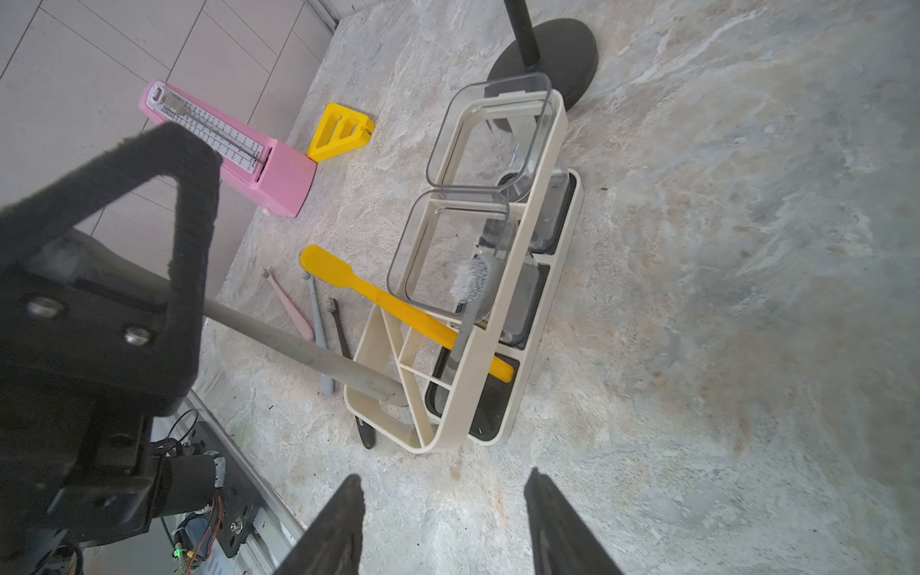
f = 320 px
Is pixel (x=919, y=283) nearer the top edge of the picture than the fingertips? Yes.
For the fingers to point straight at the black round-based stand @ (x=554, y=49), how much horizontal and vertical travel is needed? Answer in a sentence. Relative to where the gripper currently aims, the black round-based stand lies 4.2 in to the right and 6.3 in up.
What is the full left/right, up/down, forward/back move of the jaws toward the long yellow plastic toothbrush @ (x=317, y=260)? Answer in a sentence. My fingers reach the long yellow plastic toothbrush @ (x=317, y=260) once I move 2.4 in to the left, 1.5 in up and 3.2 in forward.
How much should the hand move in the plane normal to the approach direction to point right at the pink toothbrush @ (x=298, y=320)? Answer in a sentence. In the gripper frame, pointing the fingers straight at the pink toothbrush @ (x=298, y=320) calls for a shift of 8.2 in to the left and 5.2 in down.
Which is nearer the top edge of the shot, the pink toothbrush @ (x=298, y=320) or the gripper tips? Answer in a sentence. The pink toothbrush @ (x=298, y=320) is closer to the top edge than the gripper tips.
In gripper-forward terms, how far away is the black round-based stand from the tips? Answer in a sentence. The approach depth from the fingertips to the black round-based stand is about 13.5 in.
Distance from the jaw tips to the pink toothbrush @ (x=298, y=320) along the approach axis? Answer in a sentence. Moving straight along its axis, the tool tip reaches the level of the pink toothbrush @ (x=298, y=320) after 12.9 in.
